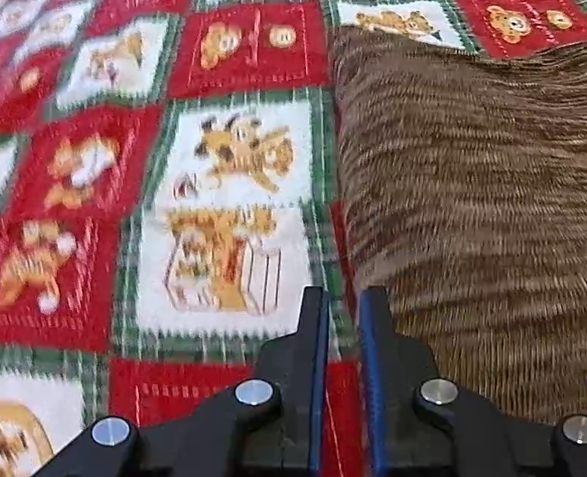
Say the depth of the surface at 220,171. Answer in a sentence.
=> The surface at 220,171 is at a depth of 22.0 cm.
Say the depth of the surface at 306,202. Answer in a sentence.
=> The surface at 306,202 is at a depth of 20.1 cm.
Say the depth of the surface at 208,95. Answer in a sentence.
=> The surface at 208,95 is at a depth of 25.4 cm.
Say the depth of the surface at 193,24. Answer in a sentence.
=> The surface at 193,24 is at a depth of 29.7 cm.
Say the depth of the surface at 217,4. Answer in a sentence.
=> The surface at 217,4 is at a depth of 30.8 cm.
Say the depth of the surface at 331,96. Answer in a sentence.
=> The surface at 331,96 is at a depth of 24.2 cm.
